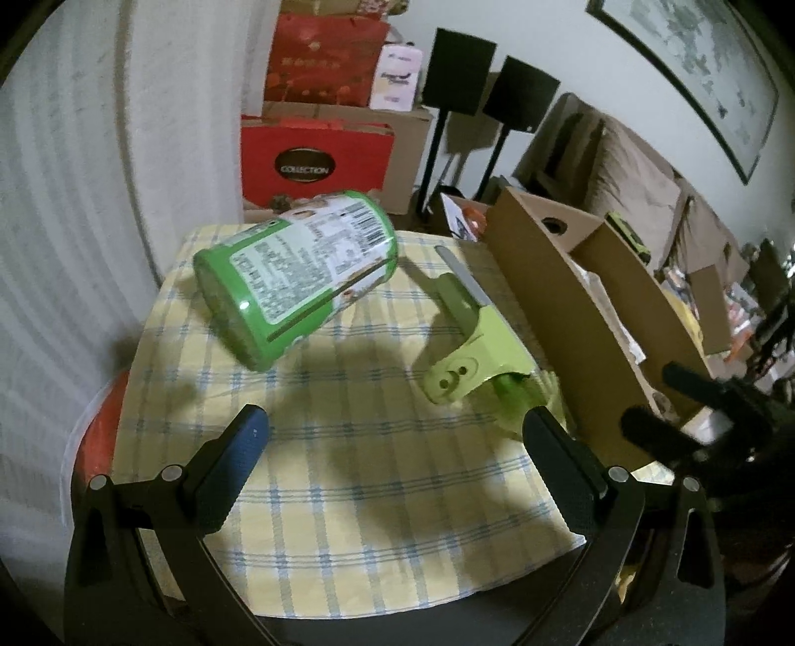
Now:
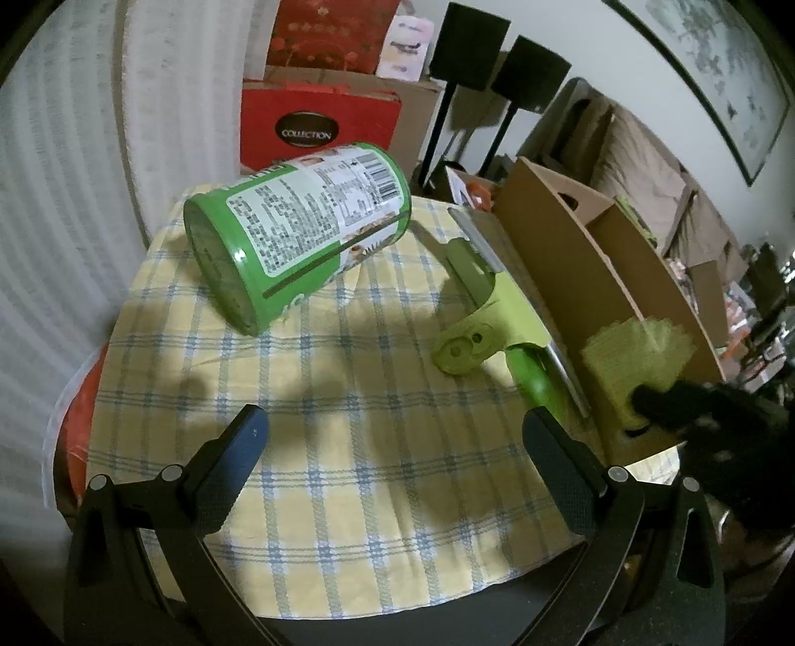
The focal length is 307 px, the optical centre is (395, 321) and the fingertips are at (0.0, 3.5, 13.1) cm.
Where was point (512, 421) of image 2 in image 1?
[496, 443]
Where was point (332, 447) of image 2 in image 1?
[330, 468]
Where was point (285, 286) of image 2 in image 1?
[285, 331]
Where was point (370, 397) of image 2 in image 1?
[364, 424]
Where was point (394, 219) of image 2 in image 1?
[382, 263]
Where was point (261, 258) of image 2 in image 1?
[263, 309]
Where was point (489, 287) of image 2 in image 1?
[474, 321]
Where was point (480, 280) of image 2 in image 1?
[466, 313]
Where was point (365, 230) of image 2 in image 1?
[355, 276]
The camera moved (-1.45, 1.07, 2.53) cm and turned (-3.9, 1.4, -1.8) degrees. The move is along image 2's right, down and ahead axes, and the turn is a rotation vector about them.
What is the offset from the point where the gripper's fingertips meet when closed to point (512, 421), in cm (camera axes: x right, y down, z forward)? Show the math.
Same point in image 1: (496, 443)
Lens distortion: small
Without the rotation = (496, 443) rotated by (3.9, -1.4, 1.8) degrees = (482, 421)
Parallax in x = 482 - 512 = -30 px
Pixels from centre = 482 - 395 = 87 px
Depth = (focal length * move right - pixels from centre * move ahead) / parallax = (307 * (-1.45) - 87 * 2.53) / (-30) = (-445.15 - 220.11) / (-30) = -665.26 / (-30) = 22.2 cm
Right of the camera: about 9.3 cm
Down from the camera: about 8.0 cm
From the fingertips = (right, down, depth) - fingertips = (9.3, 8.0, 22.2) - (0.0, 3.5, 13.1) = (9.3, 4.5, 9.1) cm
Would closing now pinch that exact spot? no
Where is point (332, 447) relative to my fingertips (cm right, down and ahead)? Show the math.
Same point in image 1: (330, 468)
Lens distortion: too large to triangulate
Depth: about 17.5 cm
Right of the camera: about -3.8 cm
Down from the camera: about 7.8 cm
From the fingertips = (right, down, depth) - fingertips = (-3.8, 7.8, 17.5) - (0.0, 3.5, 13.1) = (-3.8, 4.3, 4.4) cm
Would closing now pinch that exact spot? no
